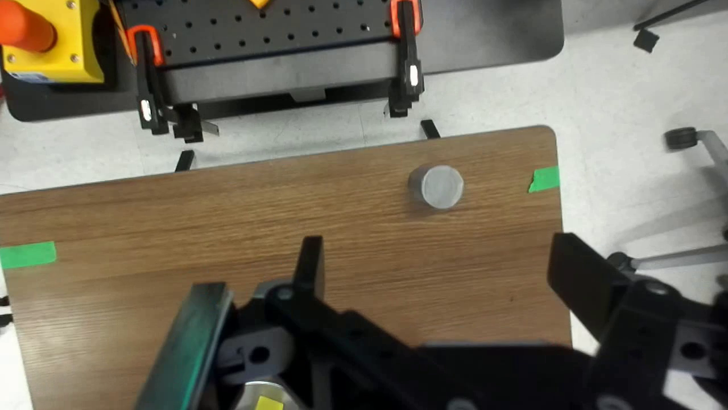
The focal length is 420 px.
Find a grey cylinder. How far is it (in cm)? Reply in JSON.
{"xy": [435, 183], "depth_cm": 41.7}
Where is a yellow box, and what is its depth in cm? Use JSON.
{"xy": [66, 64], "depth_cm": 38.7}
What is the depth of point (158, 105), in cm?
42.1
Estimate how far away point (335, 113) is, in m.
1.138
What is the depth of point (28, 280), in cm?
46.8
